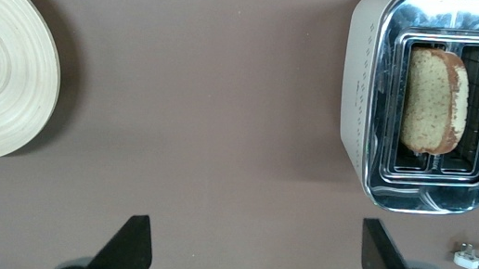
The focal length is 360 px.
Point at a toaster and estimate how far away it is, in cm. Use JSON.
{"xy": [369, 94], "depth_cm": 37.5}
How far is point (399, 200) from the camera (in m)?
0.40
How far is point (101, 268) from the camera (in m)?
0.11
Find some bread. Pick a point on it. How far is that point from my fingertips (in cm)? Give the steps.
Where the fingertips would meet: at (259, 226), depth ~ 16.4 cm
Bread: at (431, 104), depth ~ 34.9 cm
Ahead = object depth - fingertip depth = 34.9 - 16.4 = 18.5 cm
Right of the fingertips ~ 15.5 cm
Down from the fingertips ~ -5.1 cm
Straight-line distance = sqrt(ahead**2 + right**2 + down**2) = sqrt(18.5**2 + 15.5**2 + (-5.1)**2) = 24.7 cm
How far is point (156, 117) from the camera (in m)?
0.56
